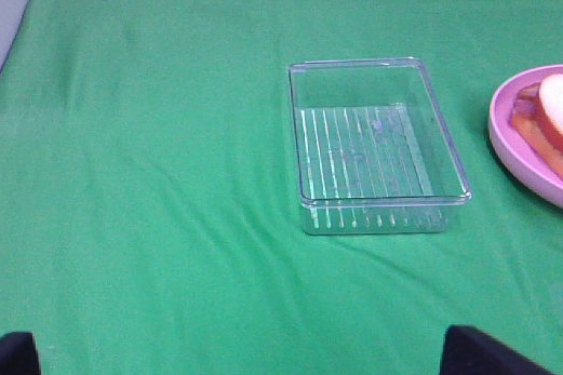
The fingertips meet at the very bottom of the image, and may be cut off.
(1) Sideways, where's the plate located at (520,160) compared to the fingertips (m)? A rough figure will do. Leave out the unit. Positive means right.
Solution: 0.25
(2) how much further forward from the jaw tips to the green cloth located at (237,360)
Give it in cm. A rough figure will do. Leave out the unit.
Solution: 23
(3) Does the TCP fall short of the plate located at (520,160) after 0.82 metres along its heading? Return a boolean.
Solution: False
